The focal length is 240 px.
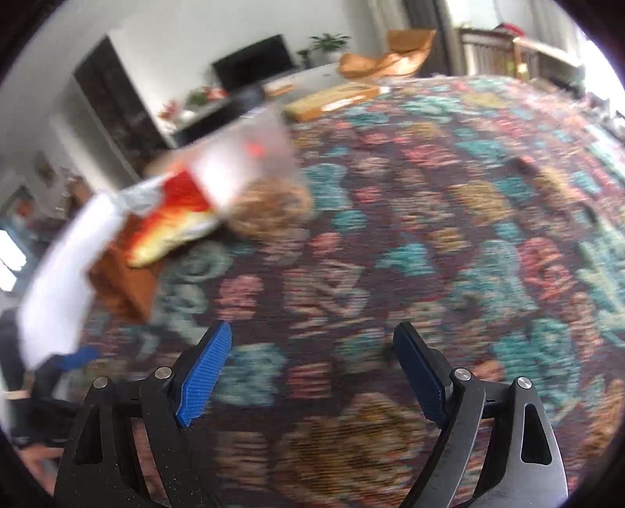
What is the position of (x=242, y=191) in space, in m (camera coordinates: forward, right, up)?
(0.174, -0.050, 0.051)

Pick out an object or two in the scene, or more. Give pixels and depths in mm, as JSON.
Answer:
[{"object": "tablecloth", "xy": [430, 242], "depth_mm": 146}, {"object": "brown cloth", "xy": [125, 281], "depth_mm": 170}]

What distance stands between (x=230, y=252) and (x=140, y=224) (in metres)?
0.100

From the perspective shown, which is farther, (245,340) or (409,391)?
(245,340)

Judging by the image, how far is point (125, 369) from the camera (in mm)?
161

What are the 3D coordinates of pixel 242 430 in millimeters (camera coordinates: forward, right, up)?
(108, -38, -98)

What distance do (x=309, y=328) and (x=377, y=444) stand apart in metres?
0.077

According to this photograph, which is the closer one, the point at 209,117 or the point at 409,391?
the point at 409,391

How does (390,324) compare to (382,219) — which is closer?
(390,324)

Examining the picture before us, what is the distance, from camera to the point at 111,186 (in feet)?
9.481

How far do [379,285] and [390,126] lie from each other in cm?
23.9

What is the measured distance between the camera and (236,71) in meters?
2.001

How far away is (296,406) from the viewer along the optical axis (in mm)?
110

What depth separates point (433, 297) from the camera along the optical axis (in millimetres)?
123

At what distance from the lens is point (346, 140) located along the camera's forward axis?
10.84 inches

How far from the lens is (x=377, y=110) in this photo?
321mm

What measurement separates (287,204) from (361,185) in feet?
0.230

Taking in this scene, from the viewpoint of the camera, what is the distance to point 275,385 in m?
0.122
